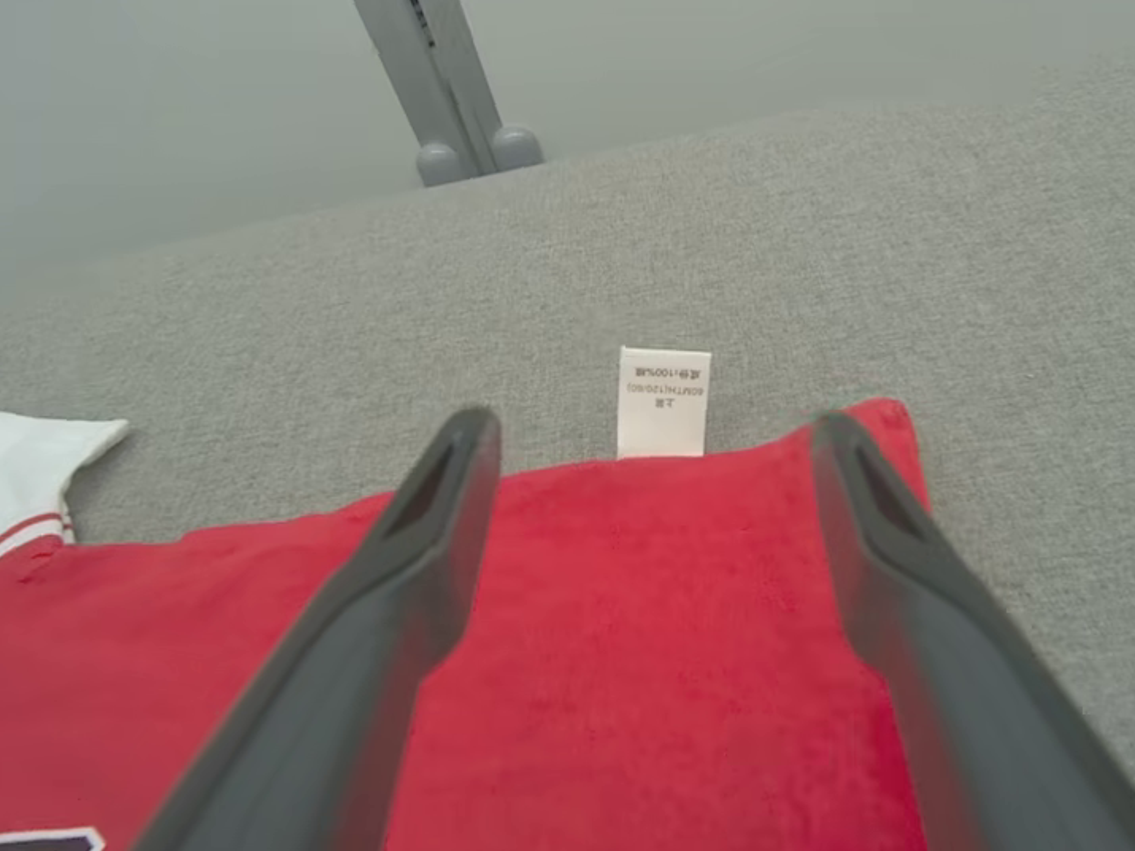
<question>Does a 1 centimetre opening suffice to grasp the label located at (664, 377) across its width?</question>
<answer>no</answer>
